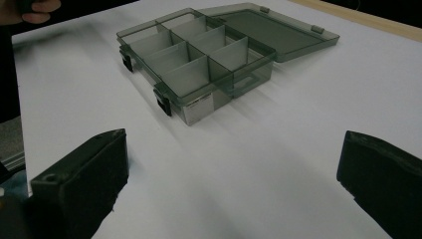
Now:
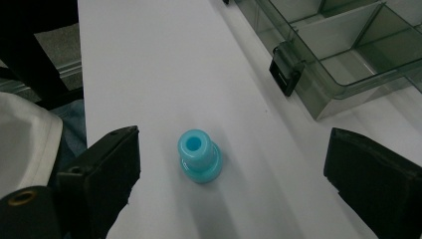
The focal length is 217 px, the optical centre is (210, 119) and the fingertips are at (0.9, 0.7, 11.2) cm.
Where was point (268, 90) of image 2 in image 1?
[159, 115]
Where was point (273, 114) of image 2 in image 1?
[163, 129]
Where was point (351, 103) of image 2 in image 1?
[203, 109]
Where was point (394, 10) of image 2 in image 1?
[214, 59]
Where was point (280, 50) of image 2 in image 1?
[155, 89]
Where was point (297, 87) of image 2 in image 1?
[172, 108]
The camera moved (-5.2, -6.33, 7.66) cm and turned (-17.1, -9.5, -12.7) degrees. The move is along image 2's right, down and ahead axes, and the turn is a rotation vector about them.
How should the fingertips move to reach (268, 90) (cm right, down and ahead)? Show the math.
In image 1: (159, 115)
Lens distortion: small
Without the rotation = (159, 115) rotated by (17.1, 9.5, 12.7) degrees = (204, 41)
Shift in x = 204 - 268 = -64 px
Pixels from centre = 204 - 210 = -6 px
Depth = (focal length × move right - pixels from centre × move ahead) / shift = (217 × (-5.2) - (-6) × 7.66) / (-64) = (-1128.4 - (-45.96)) / (-64) = -1082.44 / (-64) = 16.9 cm
Right of the camera = (x - centre x) × depth / focal length = (268 - 210) × 16.9 / 217 = 4.5 cm
Down from the camera = (y - centre y) × depth / focal length = (90 - 119) × 16.9 / 217 = -2.3 cm
Offset = (right, down, depth) - fingertips = (4.5, -2.3, 16.9) - (0.9, 0.7, 11.2) = (3.6, -3.0, 5.7) cm
Between the fingers? no
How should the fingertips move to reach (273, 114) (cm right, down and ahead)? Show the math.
In image 1: (163, 129)
Lens distortion: small
Without the rotation = (163, 129) rotated by (17.1, 9.5, 12.7) degrees = (205, 57)
Shift in x = 205 - 273 = -68 px
Pixels from centre = 205 - 210 = -5 px
Depth = (focal length × move right - pixels from centre × move ahead) / shift = (217 × (-5.2) - (-5) × 7.66) / (-68) = (-1128.4 - (-38.3)) / (-68) = -1090.1 / (-68) = 16.0 cm
Right of the camera = (x - centre x) × depth / focal length = (273 - 210) × 16.0 / 217 = 4.6 cm
Down from the camera = (y - centre y) × depth / focal length = (114 - 119) × 16.0 / 217 = -0.4 cm
Offset = (right, down, depth) - fingertips = (4.6, -0.4, 16.0) - (0.9, 0.7, 11.2) = (3.7, -1.1, 4.8) cm
Between the fingers? no
